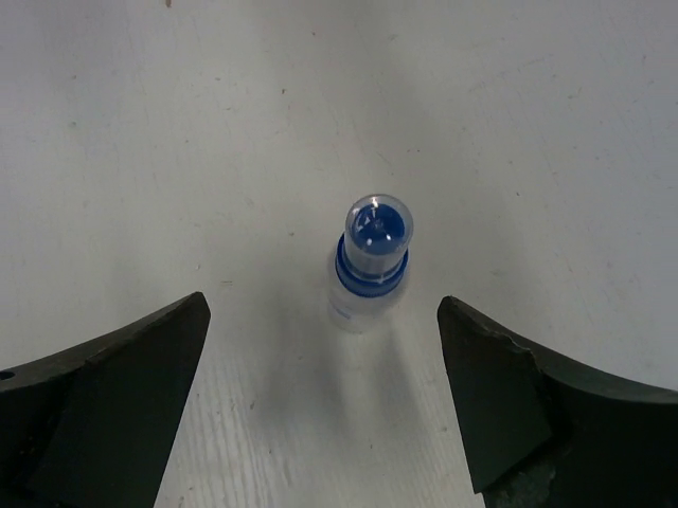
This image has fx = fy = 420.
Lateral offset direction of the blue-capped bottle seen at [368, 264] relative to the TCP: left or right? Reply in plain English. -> To center on the blue-capped bottle seen at [368, 264], the arm must translate right.
